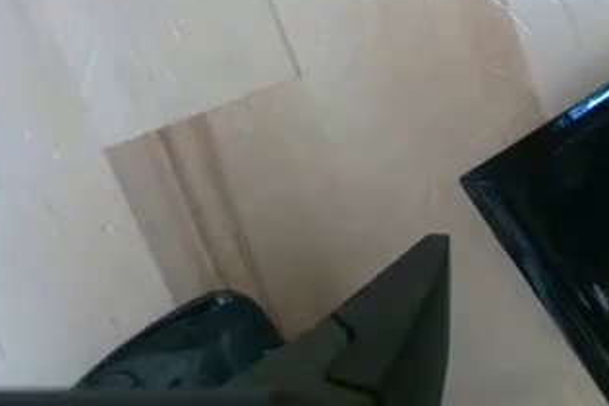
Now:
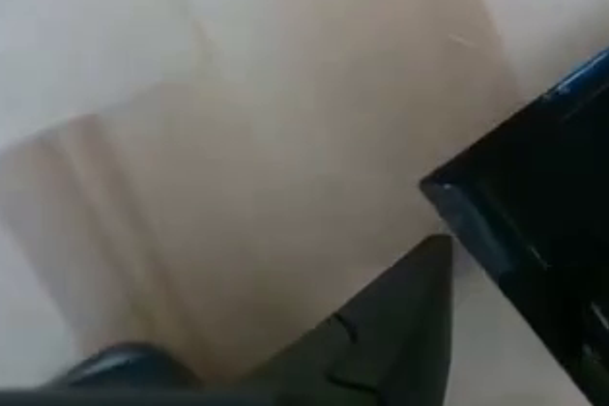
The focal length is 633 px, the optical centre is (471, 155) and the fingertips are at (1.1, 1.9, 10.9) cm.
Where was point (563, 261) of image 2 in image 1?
[575, 256]
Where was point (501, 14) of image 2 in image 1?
[532, 50]
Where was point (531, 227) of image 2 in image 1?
[550, 224]
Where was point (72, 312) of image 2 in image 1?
[168, 271]
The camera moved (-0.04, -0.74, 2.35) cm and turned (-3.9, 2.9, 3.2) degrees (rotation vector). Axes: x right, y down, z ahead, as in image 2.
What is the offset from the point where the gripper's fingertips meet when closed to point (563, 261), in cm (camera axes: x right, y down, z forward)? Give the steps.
Same point in image 1: (575, 256)
Lens distortion: small
With the camera's turn undone = (575, 256) rotated by (3.9, -2.9, -3.2) degrees = (546, 207)
Disparity in y = 207 - 261 = -54 px
Pixels from centre = 207 - 155 = 52 px
Depth = (focal length × move down - pixels from centre × move ahead) / disparity = (633 × (-0.74) - 52 × 2.35) / (-54) = (-468.42 - 122.2) / (-54) = -590.62 / (-54) = 10.9 cm
Right of the camera = (x - centre x) × depth / focal length = (563 - 471) × 10.9 / 633 = 1.6 cm
Down from the camera = (y - centre y) × depth / focal length = (261 - 155) × 10.9 / 633 = 1.8 cm
From the fingertips = (right, down, depth) - fingertips = (1.6, 1.8, 10.9) - (1.1, 1.9, 10.9) = (0.5, -0.1, 0.0) cm
Between the fingers? yes
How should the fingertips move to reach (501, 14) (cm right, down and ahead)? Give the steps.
Same point in image 1: (532, 50)
Lens distortion: small, but the parallax is too slight for a reliable depth
Estimated depth ≈ 10.4 cm
Right of the camera = (x - centre x) × depth / focal length = (501 - 471) × 10.4 / 633 = 0.5 cm
Down from the camera = (y - centre y) × depth / focal length = (14 - 155) × 10.4 / 633 = -2.3 cm
From the fingertips = (right, down, depth) - fingertips = (0.5, -2.3, 10.4) - (1.1, 1.9, 10.9) = (-0.6, -4.2, -0.5) cm
Between the fingers? no
